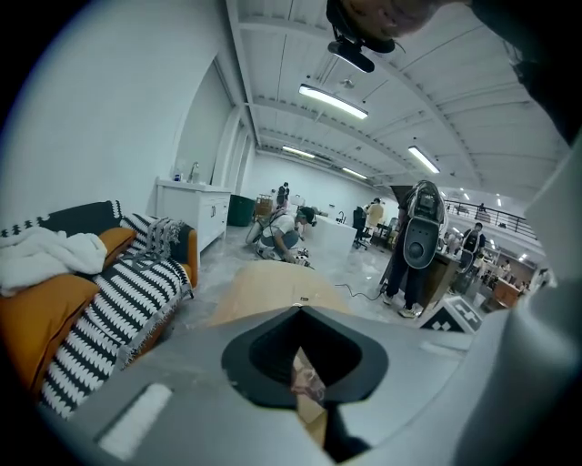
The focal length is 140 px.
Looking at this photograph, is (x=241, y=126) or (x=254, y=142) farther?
(x=254, y=142)

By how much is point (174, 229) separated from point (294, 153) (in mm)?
4813

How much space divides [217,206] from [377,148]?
12.191 ft

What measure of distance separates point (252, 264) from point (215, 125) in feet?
8.55

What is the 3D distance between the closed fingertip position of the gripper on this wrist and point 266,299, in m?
0.42

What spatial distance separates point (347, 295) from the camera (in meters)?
1.39

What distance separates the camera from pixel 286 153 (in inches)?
173.52

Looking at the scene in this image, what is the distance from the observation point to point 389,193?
4.60 meters

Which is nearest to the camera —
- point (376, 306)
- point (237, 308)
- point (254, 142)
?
point (237, 308)

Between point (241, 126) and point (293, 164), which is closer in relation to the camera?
point (241, 126)

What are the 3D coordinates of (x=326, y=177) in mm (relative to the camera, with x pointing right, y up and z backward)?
(1025, 2135, -4560)

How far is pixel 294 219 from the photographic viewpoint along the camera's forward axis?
1.72 meters

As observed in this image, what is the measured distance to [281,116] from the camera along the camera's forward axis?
276.2 centimetres

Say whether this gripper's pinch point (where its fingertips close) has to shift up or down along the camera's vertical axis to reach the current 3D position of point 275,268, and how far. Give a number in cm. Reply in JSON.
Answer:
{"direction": "down", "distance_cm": 11.3}

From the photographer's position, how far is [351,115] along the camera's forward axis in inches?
83.15

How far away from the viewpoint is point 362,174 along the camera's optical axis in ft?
14.31

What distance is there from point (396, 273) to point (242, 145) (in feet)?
13.70

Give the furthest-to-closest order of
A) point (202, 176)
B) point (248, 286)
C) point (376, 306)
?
point (202, 176) → point (376, 306) → point (248, 286)

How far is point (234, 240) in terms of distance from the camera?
2029mm

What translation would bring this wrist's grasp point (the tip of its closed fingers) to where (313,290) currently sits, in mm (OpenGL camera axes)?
(68, -192, -502)

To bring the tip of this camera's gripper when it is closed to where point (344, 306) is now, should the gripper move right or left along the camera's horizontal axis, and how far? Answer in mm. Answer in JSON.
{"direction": "right", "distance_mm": 197}

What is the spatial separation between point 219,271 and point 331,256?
6.173ft

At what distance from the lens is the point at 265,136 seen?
12.211ft

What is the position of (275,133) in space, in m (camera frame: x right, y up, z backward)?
(-0.677, 3.257, -3.674)

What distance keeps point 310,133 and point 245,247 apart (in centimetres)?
352.9

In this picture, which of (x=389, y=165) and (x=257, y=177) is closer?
(x=389, y=165)

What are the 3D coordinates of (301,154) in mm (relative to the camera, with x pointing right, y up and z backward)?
(161, 2912, -4375)
